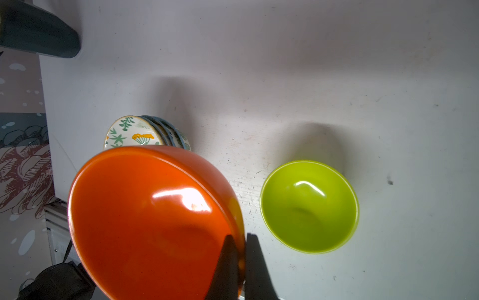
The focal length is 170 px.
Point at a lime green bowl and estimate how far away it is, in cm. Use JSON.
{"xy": [308, 208], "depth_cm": 24.3}
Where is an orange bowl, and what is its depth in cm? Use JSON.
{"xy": [150, 220], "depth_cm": 12.3}
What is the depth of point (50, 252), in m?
0.55
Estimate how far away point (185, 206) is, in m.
0.13
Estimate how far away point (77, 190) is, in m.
0.09
